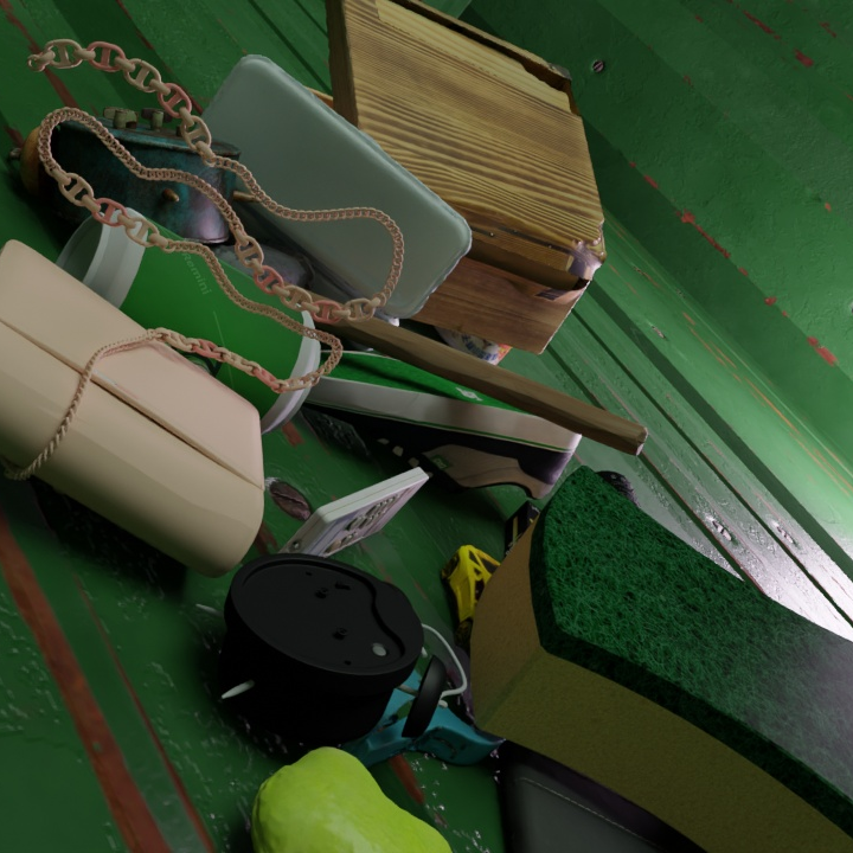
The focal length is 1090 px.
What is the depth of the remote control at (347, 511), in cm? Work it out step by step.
Edges: (280, 550), (429, 478)
Physical size across the line of sight: about 9.3 cm
Size in pixels = sqrt((429 - 280)^2 + (550 - 478)^2) = 165 px
Distance = focal length * physical size / size in pixels = 1090 * 9.3 / 165 = 61.4 cm
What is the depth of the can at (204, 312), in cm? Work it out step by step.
Edges: (85, 220), (306, 399)
Physical size across the line of sight: about 15.8 cm
Size in pixels = sqrt((306 - 85)^2 + (399 - 220)^2) = 284 px
Distance = focal length * physical size / size in pixels = 1090 * 15.8 / 284 = 60.6 cm
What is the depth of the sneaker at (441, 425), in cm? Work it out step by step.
Edges: (321, 381), (560, 478)
Physical size across the line of sight: about 18.3 cm
Size in pixels = sqrt((560 - 321)^2 + (478 - 381)^2) = 258 px
Distance = focal length * physical size / size in pixels = 1090 * 18.3 / 258 = 77.3 cm
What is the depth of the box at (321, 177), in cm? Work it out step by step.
Edges: (209, 100), (433, 292)
Physical size across the line of sight: about 21.9 cm
Size in pixels = sqrt((433 - 209)^2 + (292 - 100)^2) = 295 px
Distance = focal length * physical size / size in pixels = 1090 * 21.9 / 295 = 80.9 cm
